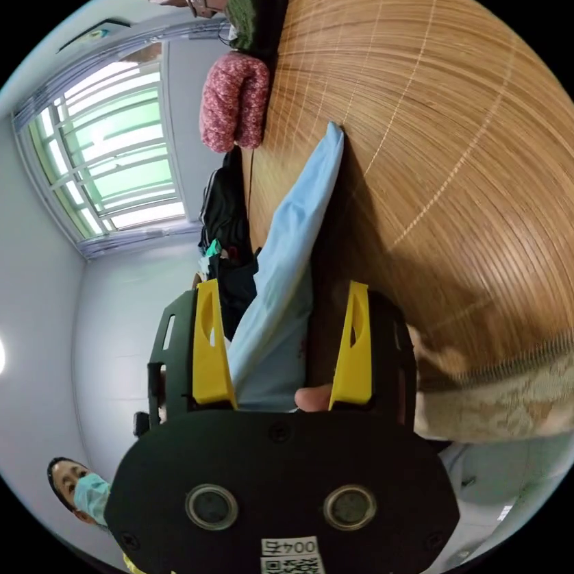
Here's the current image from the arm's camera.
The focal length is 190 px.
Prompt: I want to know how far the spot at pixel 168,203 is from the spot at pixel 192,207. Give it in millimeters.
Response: ~419 millimeters

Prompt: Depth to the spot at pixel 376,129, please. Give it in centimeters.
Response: ~13.1 centimeters

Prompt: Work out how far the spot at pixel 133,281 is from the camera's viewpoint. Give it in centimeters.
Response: ~237.0 centimeters

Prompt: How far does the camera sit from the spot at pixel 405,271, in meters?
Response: ~0.142 meters

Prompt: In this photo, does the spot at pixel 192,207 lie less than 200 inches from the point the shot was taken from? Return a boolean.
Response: true

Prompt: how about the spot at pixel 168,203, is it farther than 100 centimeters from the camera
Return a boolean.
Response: true

